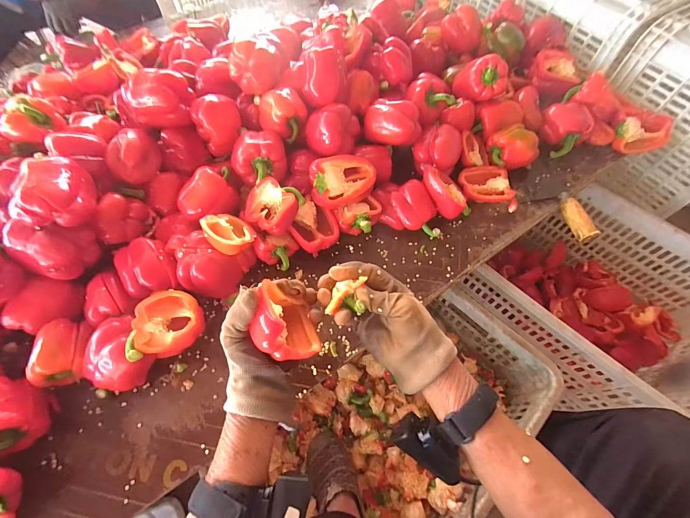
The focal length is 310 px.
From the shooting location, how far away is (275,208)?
0.501 m

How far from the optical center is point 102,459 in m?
0.425

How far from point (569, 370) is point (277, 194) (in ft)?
2.116

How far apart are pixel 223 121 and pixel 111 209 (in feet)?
0.772

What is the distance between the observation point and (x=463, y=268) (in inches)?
21.31

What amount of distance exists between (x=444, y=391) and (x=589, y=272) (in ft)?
2.289

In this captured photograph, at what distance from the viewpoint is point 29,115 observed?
0.515 m

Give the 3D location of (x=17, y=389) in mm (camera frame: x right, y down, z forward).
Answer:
(-451, 179, 432)

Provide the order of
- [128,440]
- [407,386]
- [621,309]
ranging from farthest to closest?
[621,309], [128,440], [407,386]

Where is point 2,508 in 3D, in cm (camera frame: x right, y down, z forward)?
(-40.4, 29.4, 37.0)

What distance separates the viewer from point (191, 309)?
441 mm

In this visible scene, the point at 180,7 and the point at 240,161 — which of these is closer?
the point at 240,161

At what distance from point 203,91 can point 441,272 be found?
57.4 cm

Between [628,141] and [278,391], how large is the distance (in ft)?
2.560

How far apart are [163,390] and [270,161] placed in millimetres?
394

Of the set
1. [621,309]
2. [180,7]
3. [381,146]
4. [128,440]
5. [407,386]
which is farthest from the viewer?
[180,7]

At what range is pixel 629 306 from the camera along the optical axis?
0.708 metres

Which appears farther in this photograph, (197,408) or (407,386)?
(197,408)

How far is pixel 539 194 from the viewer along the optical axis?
588 millimetres

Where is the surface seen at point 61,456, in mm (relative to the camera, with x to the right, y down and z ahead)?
(-386, 268, 427)

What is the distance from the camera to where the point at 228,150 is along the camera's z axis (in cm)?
59.1

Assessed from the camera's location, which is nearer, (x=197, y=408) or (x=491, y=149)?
(x=197, y=408)

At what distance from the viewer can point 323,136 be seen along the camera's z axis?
54.9 centimetres
